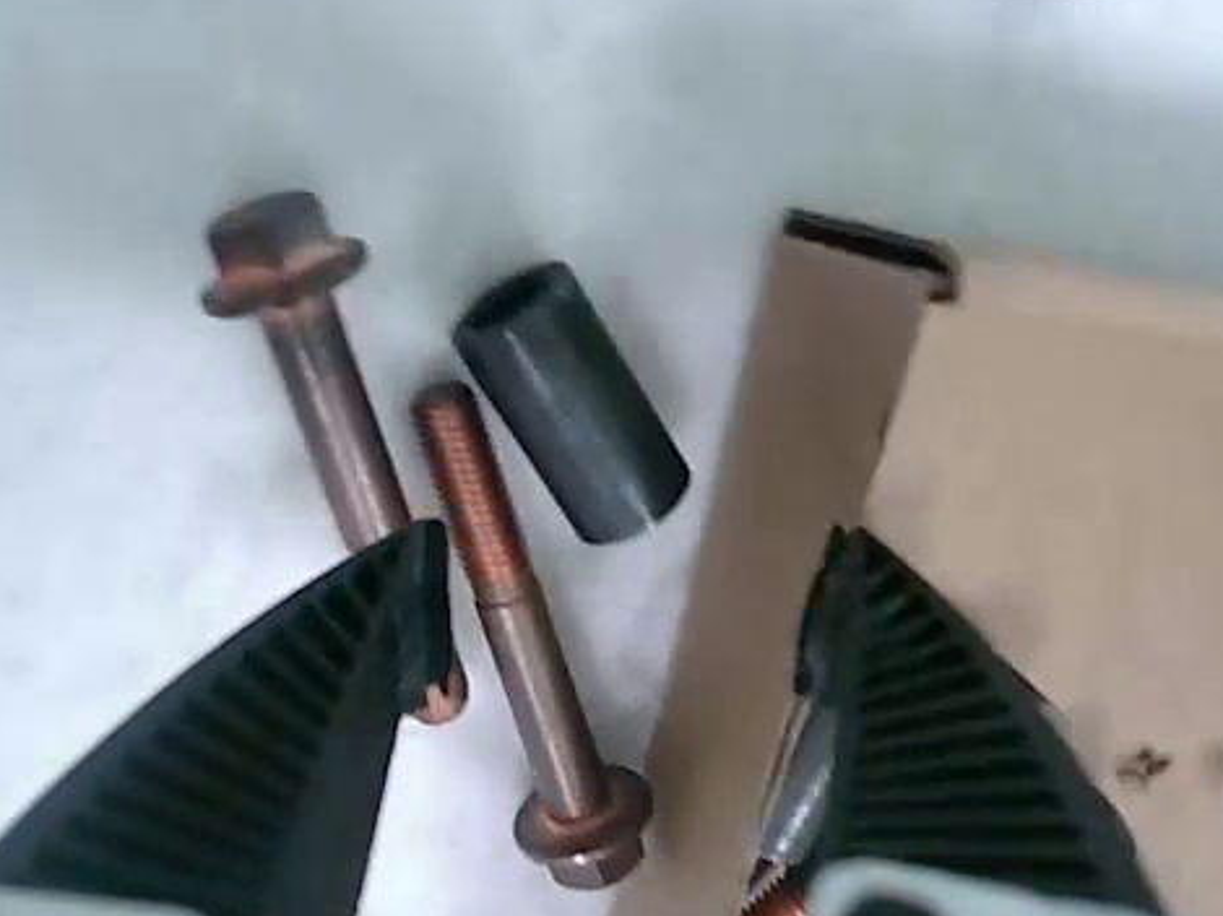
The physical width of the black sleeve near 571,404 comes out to 17 mm.
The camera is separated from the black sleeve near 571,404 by 145 mm.
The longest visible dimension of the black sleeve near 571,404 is 37 mm.
